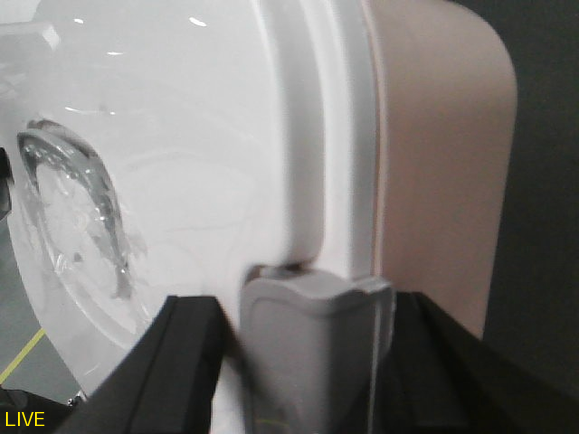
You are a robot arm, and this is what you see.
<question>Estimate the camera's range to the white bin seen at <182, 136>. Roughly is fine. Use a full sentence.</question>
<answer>As far as I can tell, the white bin seen at <182, 136> is 112 millimetres from the camera.</answer>
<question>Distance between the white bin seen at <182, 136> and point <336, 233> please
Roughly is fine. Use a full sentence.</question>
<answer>From the white bin seen at <182, 136> to point <336, 233> it is 47 millimetres.</answer>
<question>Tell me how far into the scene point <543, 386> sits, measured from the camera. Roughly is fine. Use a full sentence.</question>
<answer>The distance from the camera to point <543, 386> is 73 millimetres.</answer>
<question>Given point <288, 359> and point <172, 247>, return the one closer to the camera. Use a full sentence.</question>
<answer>Depth-wise, of point <288, 359> and point <172, 247>, the nearer is point <288, 359>.</answer>
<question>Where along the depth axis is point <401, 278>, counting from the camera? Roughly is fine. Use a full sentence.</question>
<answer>The image puts point <401, 278> at a depth of 103 millimetres.</answer>
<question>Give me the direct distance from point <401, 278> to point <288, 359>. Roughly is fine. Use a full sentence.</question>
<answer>Measured in 3D, the distance from point <401, 278> to point <288, 359> is 32 millimetres.</answer>
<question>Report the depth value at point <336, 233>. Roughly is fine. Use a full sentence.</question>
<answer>The distance between the lens and point <336, 233> is 92 millimetres.</answer>
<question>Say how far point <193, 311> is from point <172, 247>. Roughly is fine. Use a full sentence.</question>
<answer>The segment joining point <193, 311> and point <172, 247> has a length of 31 millimetres.</answer>
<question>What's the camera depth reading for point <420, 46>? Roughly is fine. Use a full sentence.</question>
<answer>Relative to the camera, point <420, 46> sits at a depth of 94 millimetres.</answer>
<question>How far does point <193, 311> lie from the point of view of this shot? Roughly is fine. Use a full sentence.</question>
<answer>The image puts point <193, 311> at a depth of 100 millimetres.</answer>
